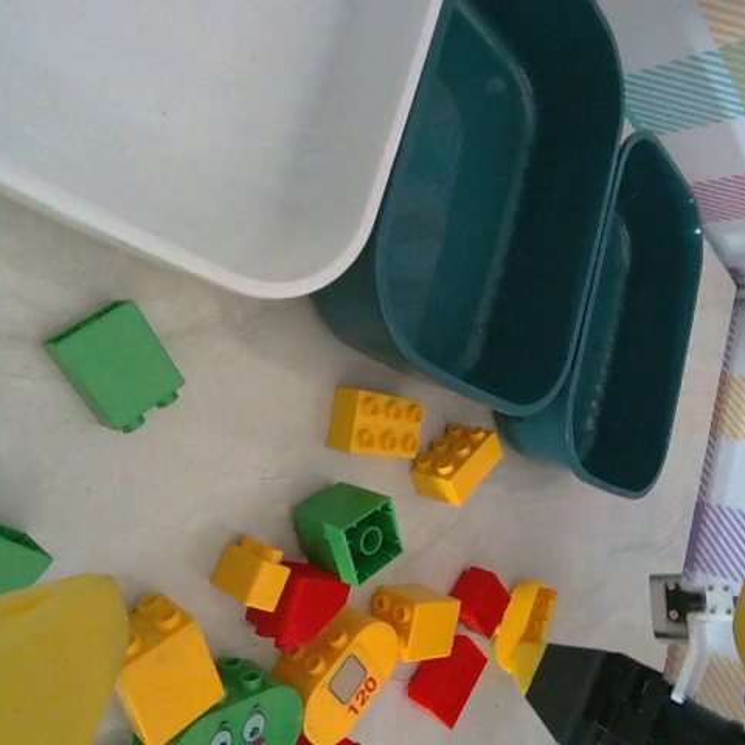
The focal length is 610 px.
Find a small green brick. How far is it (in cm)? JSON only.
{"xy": [110, 356], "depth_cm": 21.9}
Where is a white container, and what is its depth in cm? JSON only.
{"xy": [210, 135], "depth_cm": 25.3}
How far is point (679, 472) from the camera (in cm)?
67.9
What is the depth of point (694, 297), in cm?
49.1
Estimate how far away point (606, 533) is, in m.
0.556
